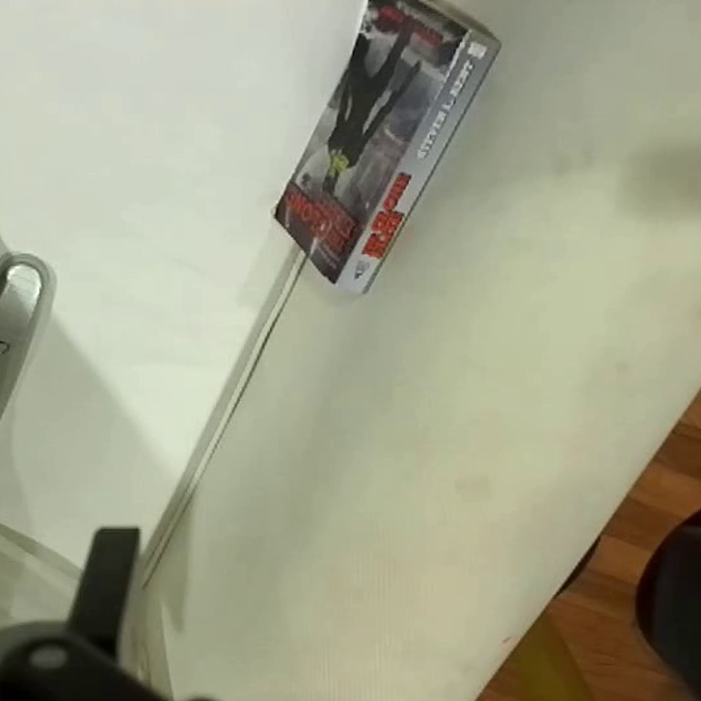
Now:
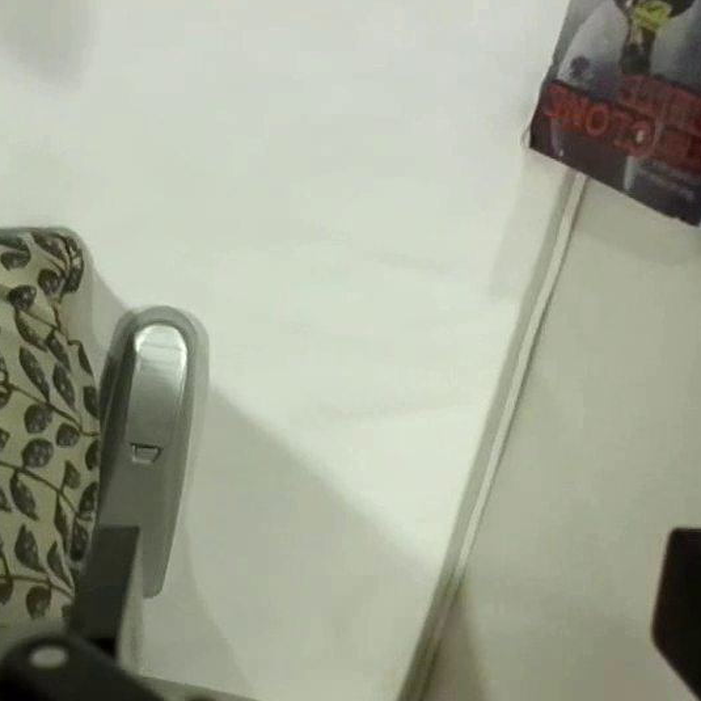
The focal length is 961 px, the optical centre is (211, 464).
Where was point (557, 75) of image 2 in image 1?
[295, 180]
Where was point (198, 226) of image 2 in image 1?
[65, 210]
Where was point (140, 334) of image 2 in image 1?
[12, 269]
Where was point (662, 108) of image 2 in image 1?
[333, 215]
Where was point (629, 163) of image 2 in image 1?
[314, 241]
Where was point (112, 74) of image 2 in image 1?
[31, 104]
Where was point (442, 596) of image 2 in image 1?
[178, 499]
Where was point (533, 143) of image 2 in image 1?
[276, 216]
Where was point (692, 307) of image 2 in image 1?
[335, 332]
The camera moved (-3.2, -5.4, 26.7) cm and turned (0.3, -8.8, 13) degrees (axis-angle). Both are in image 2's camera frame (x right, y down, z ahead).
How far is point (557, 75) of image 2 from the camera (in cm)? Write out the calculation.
Match in image 1: (295, 180)
Lens distortion: small
Without the rotation = (295, 180) rotated by (-0.3, 8.8, -13) degrees = (378, 151)
Shift in x = 378 - 557 = -179 px
Pixels from centre = 378 - 211 = 167 px
Depth = (focal length * move right - pixels from centre * move ahead) / shift = (961 * (-3.2) - 167 * 26.7) / (-179) = (-3075.2 - 4458.9) / (-179) = -7534.1 / (-179) = 42.1 cm
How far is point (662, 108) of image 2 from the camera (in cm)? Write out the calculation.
Match in image 1: (333, 215)
Lens distortion: small
Without the rotation = (333, 215) rotated by (-0.3, 8.8, -13) degrees = (424, 175)
Shift in x = 424 - 662 = -238 px
Pixels from centre = 424 - 211 = 213 px
Depth = (focal length * move right - pixels from centre * move ahead) / shift = (961 * (-3.2) - 213 * 26.7) / (-238) = (-3075.2 - 5687.1) / (-238) = -8762.3 / (-238) = 36.8 cm
